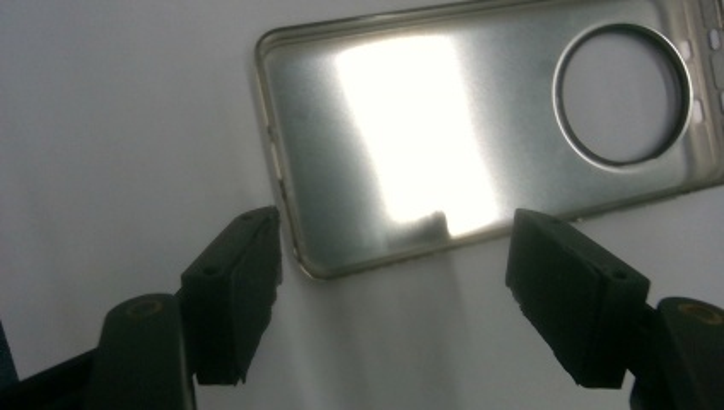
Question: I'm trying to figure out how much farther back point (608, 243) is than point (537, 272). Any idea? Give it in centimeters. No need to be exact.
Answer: 6

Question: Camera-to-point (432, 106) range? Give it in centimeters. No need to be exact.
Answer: 13

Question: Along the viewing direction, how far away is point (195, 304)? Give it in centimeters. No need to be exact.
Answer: 6

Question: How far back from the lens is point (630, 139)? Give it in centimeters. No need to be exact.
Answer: 15

